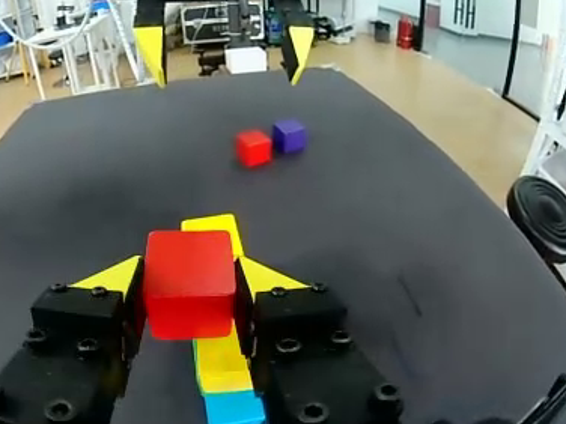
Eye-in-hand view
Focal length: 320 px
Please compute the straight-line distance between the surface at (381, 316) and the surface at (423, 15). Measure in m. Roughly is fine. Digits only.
4.61

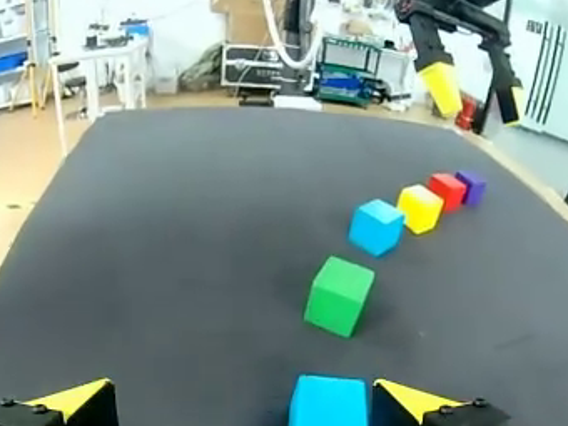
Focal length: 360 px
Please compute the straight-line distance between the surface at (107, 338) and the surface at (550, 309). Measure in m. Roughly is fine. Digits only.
0.34

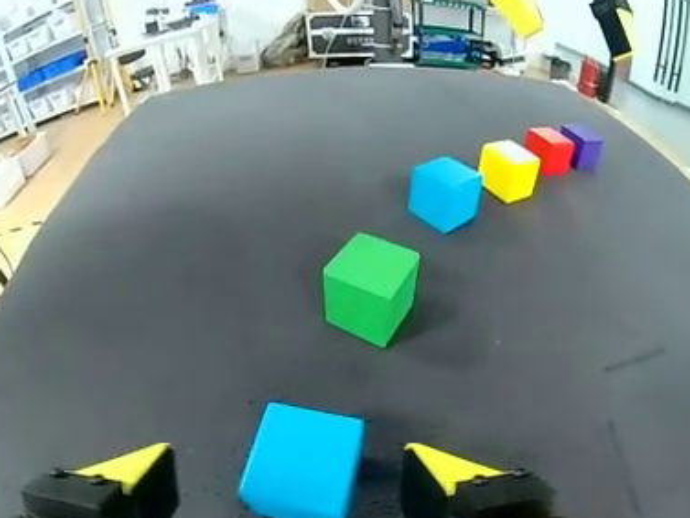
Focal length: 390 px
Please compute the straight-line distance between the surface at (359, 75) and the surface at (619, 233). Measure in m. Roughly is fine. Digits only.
0.36

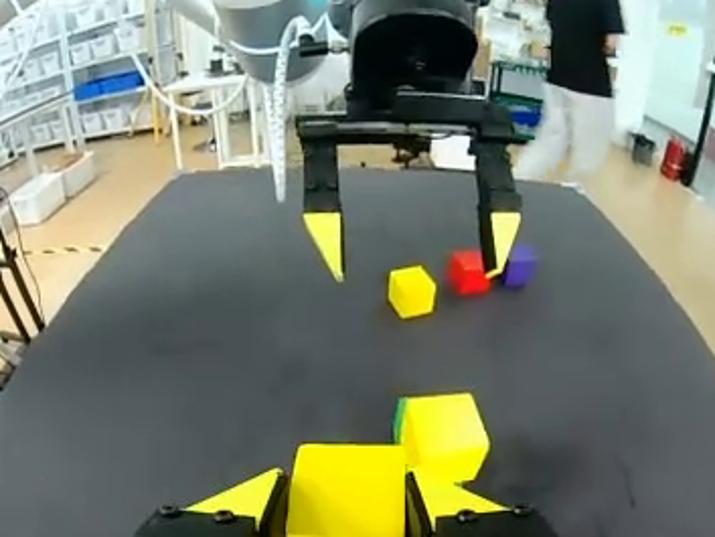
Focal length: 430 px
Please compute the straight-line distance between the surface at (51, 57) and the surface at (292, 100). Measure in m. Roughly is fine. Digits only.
2.90

